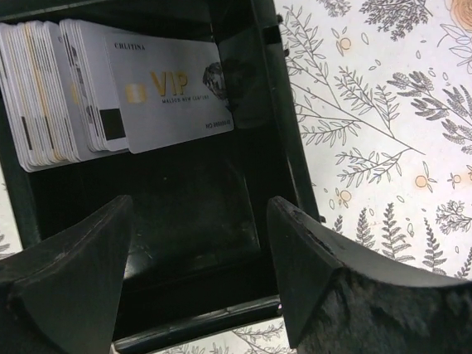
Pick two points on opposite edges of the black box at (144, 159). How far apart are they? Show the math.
True span ≈ 11.8 cm
Edge pixels: (6, 187), (297, 129)
Apparent span = √((297 − 6)² + (187 − 129)²) = 297 px
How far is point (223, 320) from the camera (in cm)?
19.1
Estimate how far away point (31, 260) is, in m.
0.08
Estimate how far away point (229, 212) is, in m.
0.23
